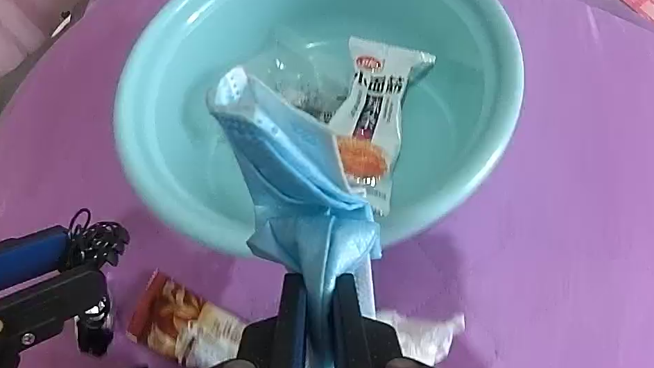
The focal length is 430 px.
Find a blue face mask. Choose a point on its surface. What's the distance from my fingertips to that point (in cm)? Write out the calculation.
Where the fingertips would meet: pixel (321, 293), depth ≈ 12.9 cm
Blue face mask: pixel (315, 226), depth ≈ 11.9 cm
Forward = object depth − fingertip depth = 11.9 − 12.9 = -1.0 cm
Right of the fingertips ≈ -0.2 cm
Down from the fingertips ≈ -2.2 cm
Distance = √(forward² + right² + down²) = √((-1.0)² + (-0.2)² + (-2.2)²) = 2.4 cm
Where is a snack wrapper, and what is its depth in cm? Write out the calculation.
Pixel: (365, 125)
Opposite edges: (334, 113), (401, 133)
Apparent span = √((401 − 334)² + (133 − 113)²) = 70 px
True span ≈ 5.2 cm
Distance = focal length × true span / apparent span = 430 × 5.2 / 70 = 31.9 cm
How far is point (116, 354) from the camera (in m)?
0.28
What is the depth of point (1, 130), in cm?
40.7
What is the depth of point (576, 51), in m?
0.33
